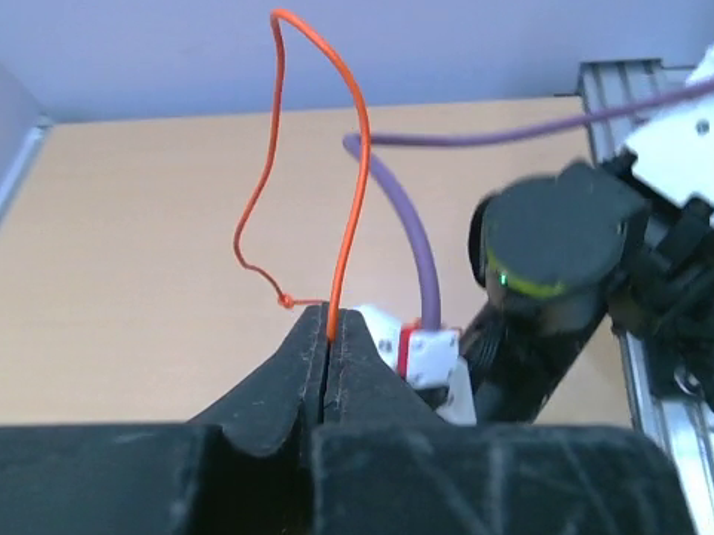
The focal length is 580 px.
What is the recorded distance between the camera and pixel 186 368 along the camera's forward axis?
0.569m

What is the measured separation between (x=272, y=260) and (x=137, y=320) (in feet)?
0.505

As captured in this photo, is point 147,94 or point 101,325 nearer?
point 101,325

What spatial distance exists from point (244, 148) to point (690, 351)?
1.734 feet

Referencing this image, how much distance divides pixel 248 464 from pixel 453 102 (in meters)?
0.710

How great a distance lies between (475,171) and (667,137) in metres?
0.351

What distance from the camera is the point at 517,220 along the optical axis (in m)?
0.252

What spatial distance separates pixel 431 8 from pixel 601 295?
1.560ft

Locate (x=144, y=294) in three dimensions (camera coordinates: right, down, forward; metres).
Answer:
(-0.228, 0.029, 0.624)

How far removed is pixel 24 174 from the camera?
0.759 m

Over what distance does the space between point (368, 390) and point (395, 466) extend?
0.058 m

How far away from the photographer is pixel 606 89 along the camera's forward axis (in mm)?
660

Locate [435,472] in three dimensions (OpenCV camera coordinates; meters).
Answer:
(0.004, 0.012, 0.033)

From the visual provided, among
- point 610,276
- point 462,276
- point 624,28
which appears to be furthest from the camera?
point 624,28

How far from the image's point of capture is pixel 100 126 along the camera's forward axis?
784 mm

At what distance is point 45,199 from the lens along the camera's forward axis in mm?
725

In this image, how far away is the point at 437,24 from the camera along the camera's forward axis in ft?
2.108

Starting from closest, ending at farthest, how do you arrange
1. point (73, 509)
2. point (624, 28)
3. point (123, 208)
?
point (73, 509) → point (624, 28) → point (123, 208)

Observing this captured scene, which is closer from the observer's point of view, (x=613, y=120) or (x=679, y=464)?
(x=679, y=464)

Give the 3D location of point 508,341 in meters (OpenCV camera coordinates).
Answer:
(0.076, 0.037, 0.294)

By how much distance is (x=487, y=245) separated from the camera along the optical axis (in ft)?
0.814

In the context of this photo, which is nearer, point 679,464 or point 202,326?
point 679,464

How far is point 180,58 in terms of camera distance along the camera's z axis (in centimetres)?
71.3
